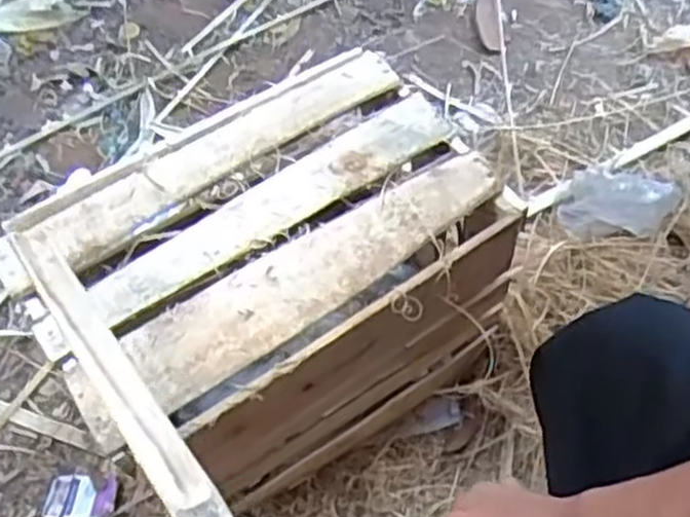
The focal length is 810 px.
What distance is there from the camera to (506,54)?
1.612 m

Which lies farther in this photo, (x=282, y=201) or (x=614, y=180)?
(x=614, y=180)

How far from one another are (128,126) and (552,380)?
118.1cm

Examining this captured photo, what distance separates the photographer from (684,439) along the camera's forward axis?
0.475 metres

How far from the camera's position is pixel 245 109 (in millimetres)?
993

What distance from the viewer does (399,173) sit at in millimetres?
958

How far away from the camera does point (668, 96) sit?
156.8cm

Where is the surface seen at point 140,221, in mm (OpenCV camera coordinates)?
(-231, -42, 923)

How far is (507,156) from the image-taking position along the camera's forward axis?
4.836 feet

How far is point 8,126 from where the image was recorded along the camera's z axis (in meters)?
1.550

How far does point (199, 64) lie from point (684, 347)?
126.8cm

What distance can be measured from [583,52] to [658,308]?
1.191 meters

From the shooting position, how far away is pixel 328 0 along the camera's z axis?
5.576ft

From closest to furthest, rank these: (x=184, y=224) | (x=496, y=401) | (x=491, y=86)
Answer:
(x=184, y=224) < (x=496, y=401) < (x=491, y=86)

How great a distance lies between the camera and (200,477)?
1.669 ft

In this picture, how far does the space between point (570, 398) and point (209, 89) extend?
1218mm

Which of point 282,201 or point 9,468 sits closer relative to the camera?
point 282,201

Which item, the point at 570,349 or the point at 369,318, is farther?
the point at 369,318

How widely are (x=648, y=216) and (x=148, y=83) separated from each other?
0.945m

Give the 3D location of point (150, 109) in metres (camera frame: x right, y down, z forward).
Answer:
(-0.365, -0.279, 1.537)

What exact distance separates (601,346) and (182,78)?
48.54 inches

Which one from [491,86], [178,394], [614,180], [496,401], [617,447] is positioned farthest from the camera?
[491,86]

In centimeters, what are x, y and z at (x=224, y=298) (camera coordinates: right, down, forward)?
(-12.9, 4.3, 87.3)
